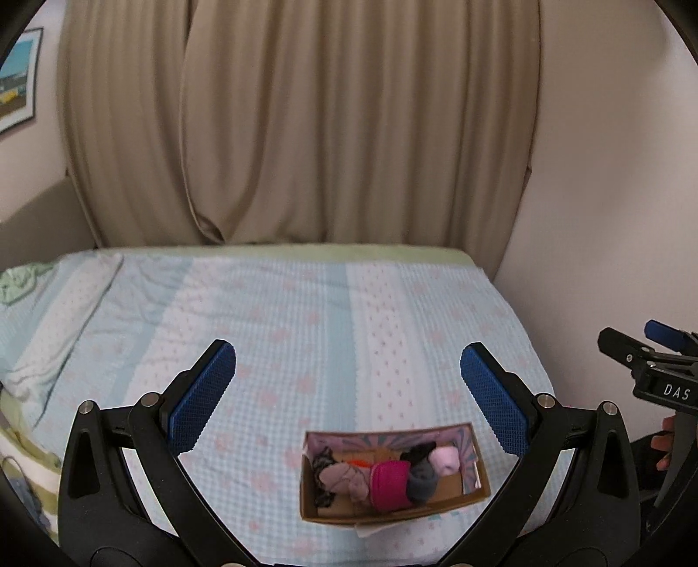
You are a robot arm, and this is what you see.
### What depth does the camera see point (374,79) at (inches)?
30

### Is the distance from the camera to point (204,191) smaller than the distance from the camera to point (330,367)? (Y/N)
N.

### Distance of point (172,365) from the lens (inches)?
22

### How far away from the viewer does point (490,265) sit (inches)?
44

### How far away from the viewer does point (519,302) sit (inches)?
37

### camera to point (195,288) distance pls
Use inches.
32

